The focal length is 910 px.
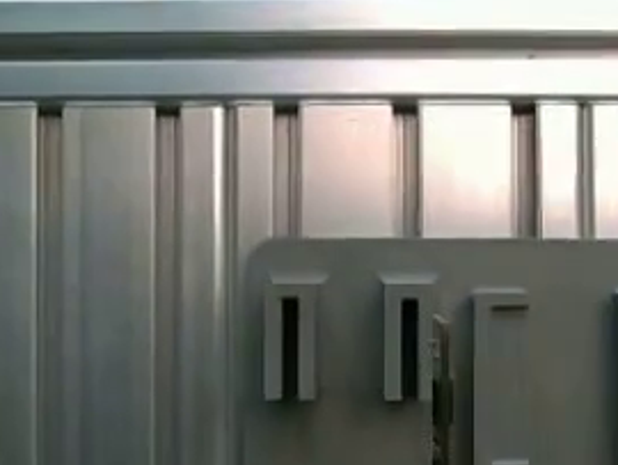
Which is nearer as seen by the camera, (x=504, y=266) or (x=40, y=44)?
(x=504, y=266)

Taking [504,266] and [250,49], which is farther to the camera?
[250,49]

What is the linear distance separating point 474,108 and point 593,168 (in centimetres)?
4.4

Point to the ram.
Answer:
[442, 454]

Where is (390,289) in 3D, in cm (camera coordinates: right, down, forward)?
(2.5, 1.7, 27.4)

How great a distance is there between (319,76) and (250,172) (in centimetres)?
3.9

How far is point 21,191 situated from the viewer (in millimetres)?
310

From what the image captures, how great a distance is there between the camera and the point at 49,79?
310mm

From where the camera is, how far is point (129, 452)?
0.302 m

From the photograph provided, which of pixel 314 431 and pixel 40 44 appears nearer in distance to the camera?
pixel 314 431

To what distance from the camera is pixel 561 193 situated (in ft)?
0.977

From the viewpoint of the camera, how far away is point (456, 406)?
0.932ft

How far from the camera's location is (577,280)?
28.9 cm

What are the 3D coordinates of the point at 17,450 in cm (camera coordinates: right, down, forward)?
(-9.6, 7.2, 30.5)

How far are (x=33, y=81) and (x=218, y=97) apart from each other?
0.203ft

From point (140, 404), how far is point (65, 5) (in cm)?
13.5

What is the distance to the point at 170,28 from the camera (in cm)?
30.8

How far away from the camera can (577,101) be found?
300mm
